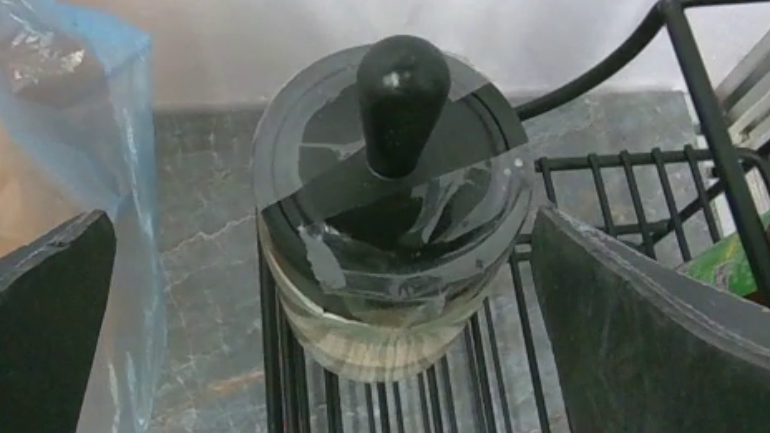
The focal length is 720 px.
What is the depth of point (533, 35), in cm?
40.1
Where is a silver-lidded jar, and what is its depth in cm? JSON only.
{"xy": [390, 173], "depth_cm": 15.0}
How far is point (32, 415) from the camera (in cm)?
10.9
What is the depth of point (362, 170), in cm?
15.4
